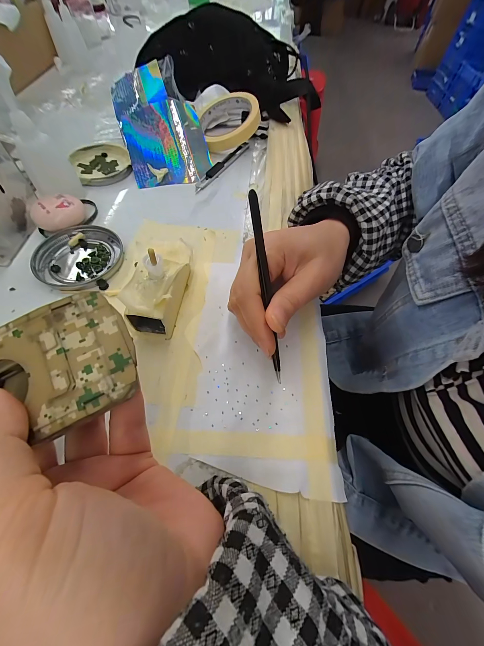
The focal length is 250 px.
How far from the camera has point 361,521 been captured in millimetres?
289

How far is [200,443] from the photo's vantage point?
17.3 cm

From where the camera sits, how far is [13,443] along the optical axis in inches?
3.11

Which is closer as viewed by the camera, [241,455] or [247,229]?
[241,455]

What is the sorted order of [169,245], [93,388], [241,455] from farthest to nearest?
[169,245]
[241,455]
[93,388]

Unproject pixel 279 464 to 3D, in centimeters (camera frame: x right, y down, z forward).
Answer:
(2.5, 9.3, 16.6)

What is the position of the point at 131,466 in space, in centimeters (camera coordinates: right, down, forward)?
(-5.2, 6.8, 11.9)

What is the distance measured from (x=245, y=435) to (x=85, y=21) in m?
0.914

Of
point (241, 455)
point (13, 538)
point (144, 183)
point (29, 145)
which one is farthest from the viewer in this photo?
point (144, 183)

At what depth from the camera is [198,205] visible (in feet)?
1.012

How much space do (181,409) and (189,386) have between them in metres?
0.017

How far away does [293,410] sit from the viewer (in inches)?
7.28

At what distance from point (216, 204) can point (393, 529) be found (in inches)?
16.99

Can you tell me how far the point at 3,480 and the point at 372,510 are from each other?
35.6 centimetres

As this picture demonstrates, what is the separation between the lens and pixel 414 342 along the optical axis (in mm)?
227

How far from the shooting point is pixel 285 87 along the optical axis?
0.401 m

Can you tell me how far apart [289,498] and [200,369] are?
10.4cm

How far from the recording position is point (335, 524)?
0.153 metres

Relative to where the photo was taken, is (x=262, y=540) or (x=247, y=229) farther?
(x=247, y=229)

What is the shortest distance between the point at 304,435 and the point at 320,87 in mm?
1742

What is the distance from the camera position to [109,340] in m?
0.104

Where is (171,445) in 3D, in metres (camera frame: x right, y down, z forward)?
(-0.048, 0.082, 0.171)

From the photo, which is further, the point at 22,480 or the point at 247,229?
the point at 247,229
